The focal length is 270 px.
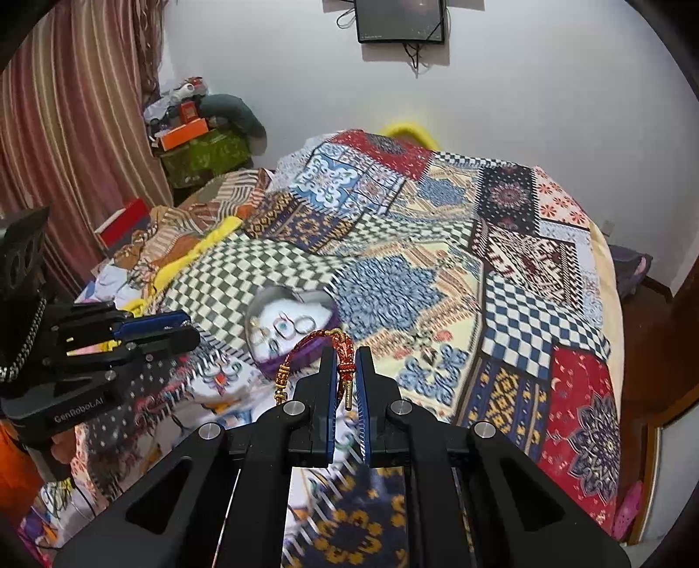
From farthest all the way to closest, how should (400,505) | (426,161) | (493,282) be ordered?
(426,161)
(493,282)
(400,505)

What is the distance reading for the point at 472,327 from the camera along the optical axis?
0.226 meters

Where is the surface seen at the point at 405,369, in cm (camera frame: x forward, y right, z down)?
(21.0, 5.3, 6.6)

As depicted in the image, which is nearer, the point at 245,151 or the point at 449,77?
the point at 449,77

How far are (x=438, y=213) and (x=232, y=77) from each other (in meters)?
1.654

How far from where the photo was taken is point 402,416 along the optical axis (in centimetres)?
7.1

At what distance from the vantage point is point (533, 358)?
0.208 m

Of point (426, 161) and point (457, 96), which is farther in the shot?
point (457, 96)

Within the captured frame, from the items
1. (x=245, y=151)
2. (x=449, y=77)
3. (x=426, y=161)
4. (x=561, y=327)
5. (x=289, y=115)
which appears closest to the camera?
(x=561, y=327)

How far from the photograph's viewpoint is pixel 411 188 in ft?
1.835

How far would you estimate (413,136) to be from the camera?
45.33 inches

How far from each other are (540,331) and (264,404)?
0.929 ft

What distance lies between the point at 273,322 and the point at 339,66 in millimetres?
1377

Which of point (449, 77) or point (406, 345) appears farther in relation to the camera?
point (449, 77)

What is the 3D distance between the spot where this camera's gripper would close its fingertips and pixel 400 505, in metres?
0.112

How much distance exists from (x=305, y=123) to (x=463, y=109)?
2.859 ft

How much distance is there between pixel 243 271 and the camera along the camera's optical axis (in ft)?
1.197

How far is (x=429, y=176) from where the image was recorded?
1.959 feet

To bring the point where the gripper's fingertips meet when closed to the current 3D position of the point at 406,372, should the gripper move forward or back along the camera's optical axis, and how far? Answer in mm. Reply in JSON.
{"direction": "forward", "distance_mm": 79}

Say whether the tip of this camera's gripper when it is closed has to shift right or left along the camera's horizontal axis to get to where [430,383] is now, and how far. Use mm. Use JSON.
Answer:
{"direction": "right", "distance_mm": 72}

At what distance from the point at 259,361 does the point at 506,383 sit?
227 mm

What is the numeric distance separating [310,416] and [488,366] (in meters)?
0.196

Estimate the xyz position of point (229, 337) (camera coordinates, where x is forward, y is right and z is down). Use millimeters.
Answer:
(300, -133, 57)

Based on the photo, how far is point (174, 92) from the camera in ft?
3.667

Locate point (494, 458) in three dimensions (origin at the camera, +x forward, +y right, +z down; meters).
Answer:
(0.049, 0.038, 0.042)

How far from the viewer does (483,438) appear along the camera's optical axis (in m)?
0.057

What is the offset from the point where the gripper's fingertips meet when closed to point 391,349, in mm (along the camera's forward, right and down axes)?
(103, 44, 17)
